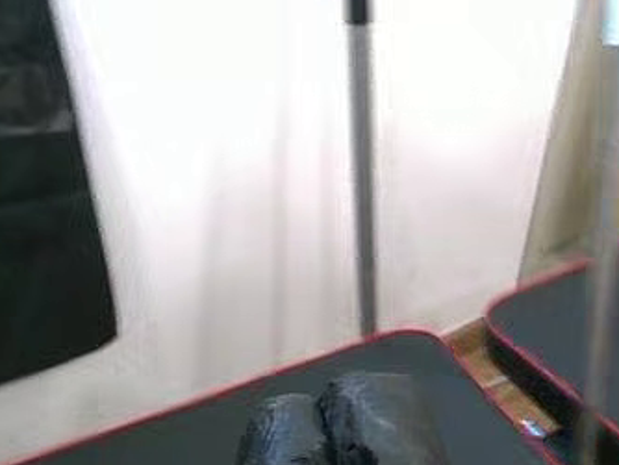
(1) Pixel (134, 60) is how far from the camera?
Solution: I'd say 27.1 inches.
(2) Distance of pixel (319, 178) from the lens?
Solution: It's 34.2 inches away.
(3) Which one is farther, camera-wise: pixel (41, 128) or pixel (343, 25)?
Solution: Pixel (343, 25) is more distant.
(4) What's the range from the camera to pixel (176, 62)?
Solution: The camera is 28.0 inches from pixel (176, 62).
